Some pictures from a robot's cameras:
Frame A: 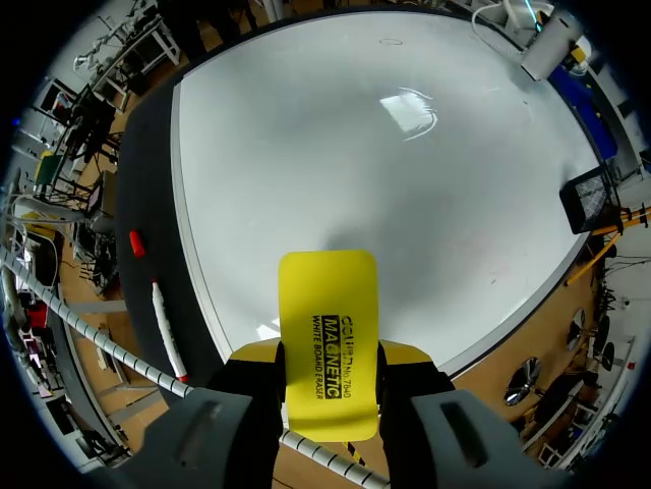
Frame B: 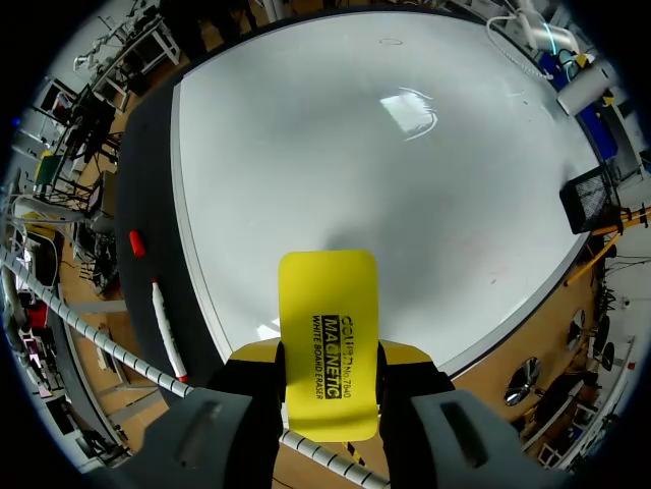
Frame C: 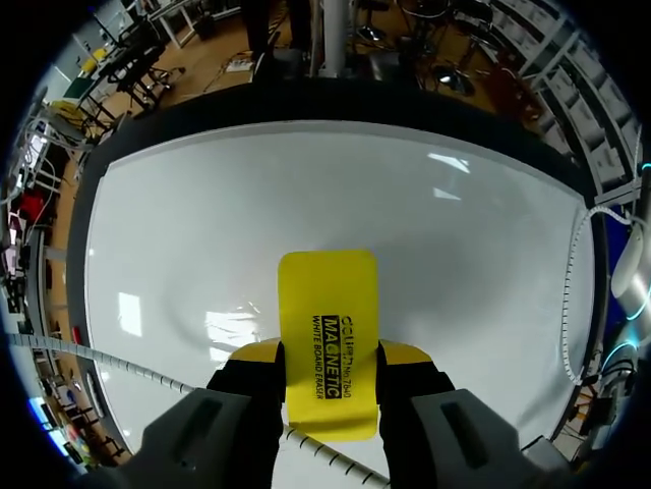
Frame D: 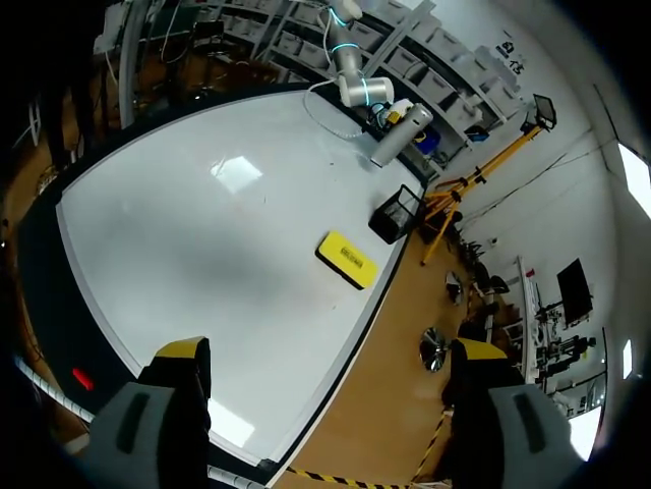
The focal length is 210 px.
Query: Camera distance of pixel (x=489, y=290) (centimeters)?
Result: 155.1 centimetres
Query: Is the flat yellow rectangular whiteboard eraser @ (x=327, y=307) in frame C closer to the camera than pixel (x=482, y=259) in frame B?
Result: Yes
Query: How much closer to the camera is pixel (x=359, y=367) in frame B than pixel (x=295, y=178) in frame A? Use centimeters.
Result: 10.4 centimetres
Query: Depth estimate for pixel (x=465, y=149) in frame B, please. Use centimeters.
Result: 18.3 centimetres
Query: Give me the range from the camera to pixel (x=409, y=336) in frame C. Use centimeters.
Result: 15.3 centimetres
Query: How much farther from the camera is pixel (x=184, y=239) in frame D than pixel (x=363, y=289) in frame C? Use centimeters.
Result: 16.7 centimetres
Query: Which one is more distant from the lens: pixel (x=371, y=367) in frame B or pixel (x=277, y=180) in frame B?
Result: Pixel (x=277, y=180) in frame B
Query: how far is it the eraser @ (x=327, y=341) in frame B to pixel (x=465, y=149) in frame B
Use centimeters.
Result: 23.2 centimetres
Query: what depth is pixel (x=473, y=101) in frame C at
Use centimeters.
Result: 102.3 centimetres
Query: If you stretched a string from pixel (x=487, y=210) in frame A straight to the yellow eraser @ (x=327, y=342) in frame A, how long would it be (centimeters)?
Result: 20.1 centimetres
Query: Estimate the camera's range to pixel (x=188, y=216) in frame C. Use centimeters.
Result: 16.8 centimetres
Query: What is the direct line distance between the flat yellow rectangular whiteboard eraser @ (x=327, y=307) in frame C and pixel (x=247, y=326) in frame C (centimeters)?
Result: 9.8 centimetres
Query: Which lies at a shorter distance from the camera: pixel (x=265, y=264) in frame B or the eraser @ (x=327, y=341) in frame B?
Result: The eraser @ (x=327, y=341) in frame B
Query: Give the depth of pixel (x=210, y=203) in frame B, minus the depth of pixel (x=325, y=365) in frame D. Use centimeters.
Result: -8.9 centimetres
